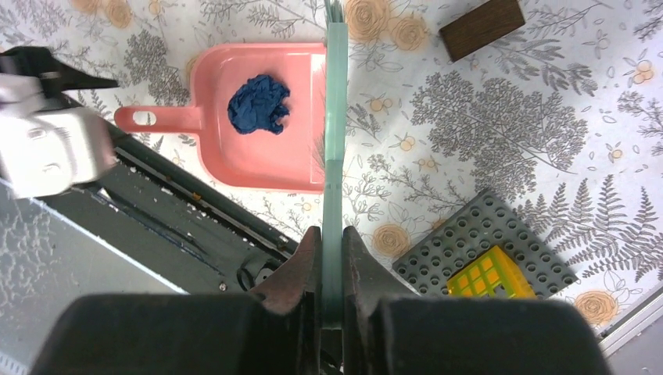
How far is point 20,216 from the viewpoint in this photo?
1.498 ft

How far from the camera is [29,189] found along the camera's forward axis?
184 mm

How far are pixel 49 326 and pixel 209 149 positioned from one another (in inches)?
17.36

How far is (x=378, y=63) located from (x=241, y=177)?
0.183 metres

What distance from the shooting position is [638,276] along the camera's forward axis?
322mm

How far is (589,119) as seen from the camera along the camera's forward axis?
0.946ft

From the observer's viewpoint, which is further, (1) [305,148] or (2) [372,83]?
(1) [305,148]

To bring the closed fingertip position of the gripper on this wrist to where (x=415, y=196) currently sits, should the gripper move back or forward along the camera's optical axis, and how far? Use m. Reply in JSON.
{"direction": "forward", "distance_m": 0.192}

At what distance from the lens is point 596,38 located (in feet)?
0.883

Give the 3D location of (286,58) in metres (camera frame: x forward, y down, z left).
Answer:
(0.322, -0.127, 0.046)

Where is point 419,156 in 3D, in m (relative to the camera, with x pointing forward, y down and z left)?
(0.328, -0.034, -0.082)

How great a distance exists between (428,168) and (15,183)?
0.995 feet

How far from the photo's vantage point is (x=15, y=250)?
0.481m

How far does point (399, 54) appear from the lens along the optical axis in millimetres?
302

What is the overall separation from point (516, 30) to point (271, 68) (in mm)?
218

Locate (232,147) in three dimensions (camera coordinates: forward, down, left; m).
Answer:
(0.363, -0.047, 0.110)

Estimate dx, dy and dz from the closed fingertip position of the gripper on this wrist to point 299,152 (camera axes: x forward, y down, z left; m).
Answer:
(0.201, -0.058, 0.036)

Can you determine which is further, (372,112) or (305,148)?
(305,148)

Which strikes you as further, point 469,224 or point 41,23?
point 41,23

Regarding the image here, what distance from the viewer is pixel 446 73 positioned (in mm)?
299

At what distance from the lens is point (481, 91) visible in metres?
0.298

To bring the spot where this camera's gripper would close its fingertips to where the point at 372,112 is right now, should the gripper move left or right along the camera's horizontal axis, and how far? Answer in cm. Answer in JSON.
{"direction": "right", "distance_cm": 3.7}

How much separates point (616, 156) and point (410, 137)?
7.01 inches

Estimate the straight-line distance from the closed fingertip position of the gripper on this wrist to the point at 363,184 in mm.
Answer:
203

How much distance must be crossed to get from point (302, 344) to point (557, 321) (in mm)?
36
